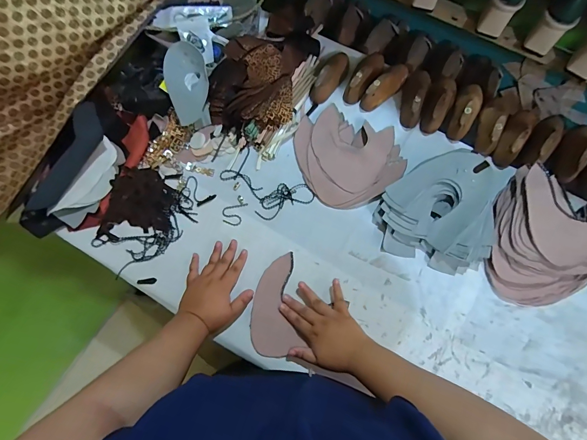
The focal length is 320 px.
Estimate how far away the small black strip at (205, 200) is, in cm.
65.8
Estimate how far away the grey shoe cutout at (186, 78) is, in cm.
67.5
